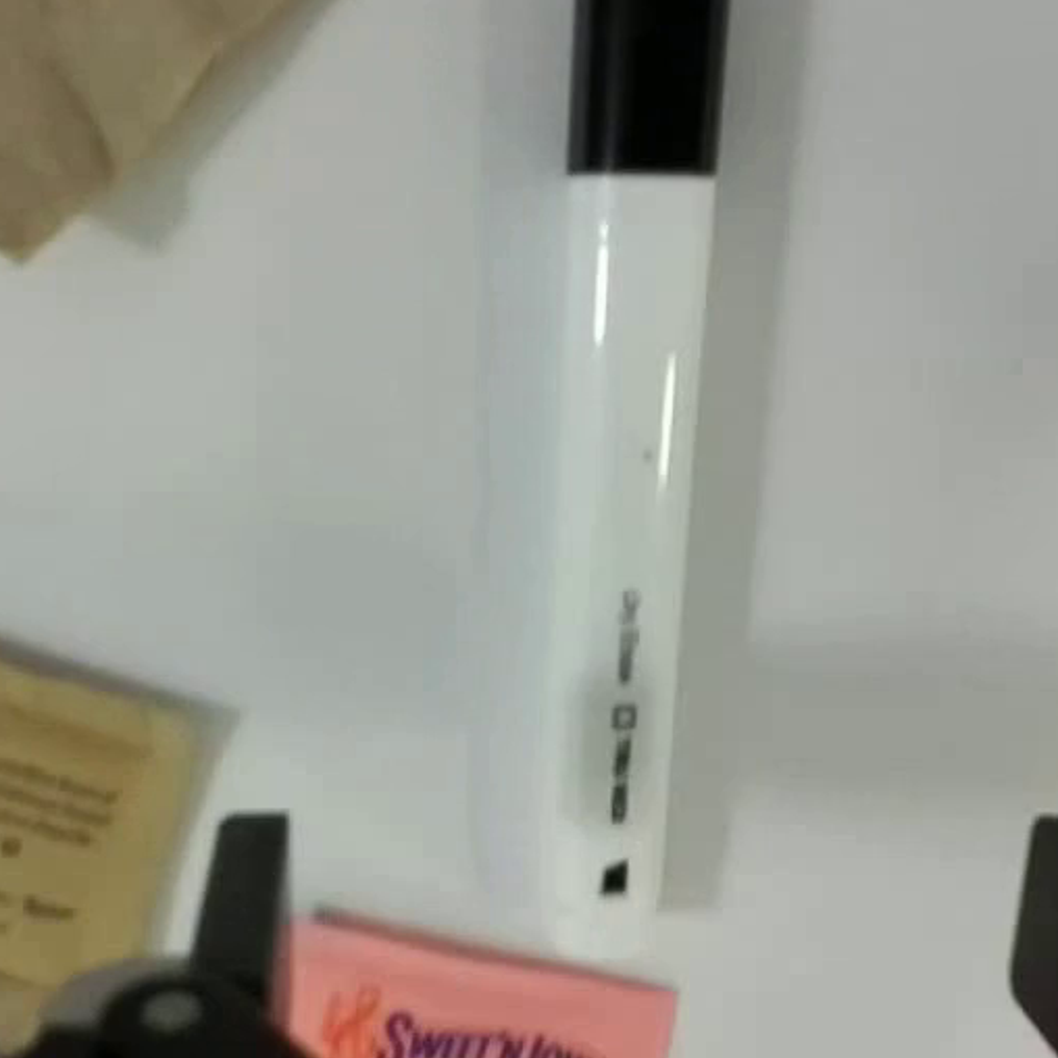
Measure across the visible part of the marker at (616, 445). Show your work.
True size ≈ 1.8 cm
Edges: (555, 442), (695, 449)
Size in the image = √((695 − 555)² + (449 − 442)²) = 140 px
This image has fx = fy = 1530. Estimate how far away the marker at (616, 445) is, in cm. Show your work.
Depth = focal length × true size ÷ size in the image = 1530 × 1.8 ÷ 140 = 19.7 cm
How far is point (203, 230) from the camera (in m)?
0.192
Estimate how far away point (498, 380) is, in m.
0.201
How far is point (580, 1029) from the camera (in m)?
0.229
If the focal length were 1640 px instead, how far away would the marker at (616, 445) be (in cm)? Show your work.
Depth = focal length × true size ÷ size in the image = 1640 × 1.8 ÷ 140 = 21.1 cm
